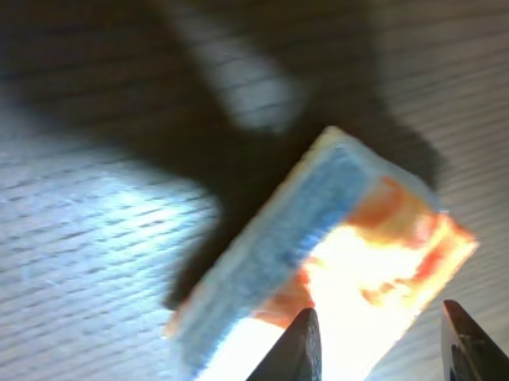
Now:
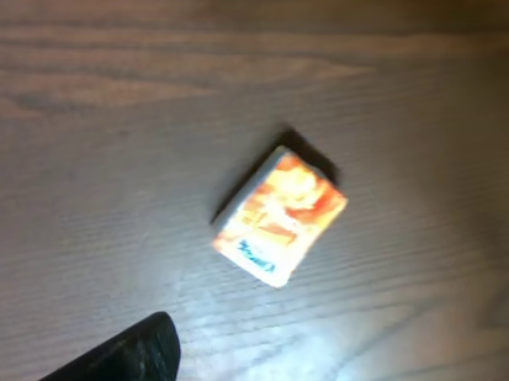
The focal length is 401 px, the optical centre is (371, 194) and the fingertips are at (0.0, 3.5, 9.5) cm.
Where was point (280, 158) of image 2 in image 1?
[347, 183]
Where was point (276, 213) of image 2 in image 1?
[341, 308]
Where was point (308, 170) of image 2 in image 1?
[419, 205]
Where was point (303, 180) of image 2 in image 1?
[406, 229]
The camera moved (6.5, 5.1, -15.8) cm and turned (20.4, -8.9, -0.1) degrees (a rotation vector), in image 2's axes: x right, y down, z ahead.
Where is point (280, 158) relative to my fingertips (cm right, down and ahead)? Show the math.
Same point in image 1: (347, 183)
Lens distortion: small
Without the rotation = (347, 183) rotated by (-20.4, 8.9, 0.1) degrees = (410, 331)
Parallax in y = 331 - 158 = 173 px
Pixels from centre = 331 - 194 = 137 px
Depth = (focal length * move down - pixels from centre * move ahead) / parallax = (401 * 5.1 - 137 * (-15.8)) / 173 = (2045.1 - (-2164.6)) / 173 = 4209.7 / 173 = 24.3 cm
Right of the camera = (x - centre x) * depth / focal length = (280 - 371) * 24.3 / 401 = -5.5 cm
Down from the camera = (y - centre y) * depth / focal length = (158 - 194) * 24.3 / 401 = -2.2 cm
Offset = (right, down, depth) - fingertips = (-5.5, -2.2, 24.3) - (0.0, 3.5, 9.5) = (-5.5, -5.7, 14.8) cm
If I closed now, would that point be between the fingertips? no
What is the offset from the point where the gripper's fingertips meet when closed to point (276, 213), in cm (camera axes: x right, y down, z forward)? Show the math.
Same point in image 1: (341, 308)
Lens distortion: small
Without the rotation = (341, 308) rotated by (-20.4, 8.9, 0.1) degrees = (404, 489)
Parallax in y = 489 - 213 = 276 px
Pixels from centre = 489 - 194 = 295 px
Depth = (focal length * move down - pixels from centre * move ahead) / parallax = (401 * 5.1 - 295 * (-15.8)) / 276 = (2045.1 - (-4661)) / 276 = 6706.1 / 276 = 24.3 cm
Right of the camera = (x - centre x) * depth / focal length = (276 - 371) * 24.3 / 401 = -5.8 cm
Down from the camera = (y - centre y) * depth / focal length = (213 - 194) * 24.3 / 401 = 1.2 cm
Offset = (right, down, depth) - fingertips = (-5.8, 1.2, 24.3) - (0.0, 3.5, 9.5) = (-5.8, -2.3, 14.8) cm
If I closed now, would that point be between the fingertips? no
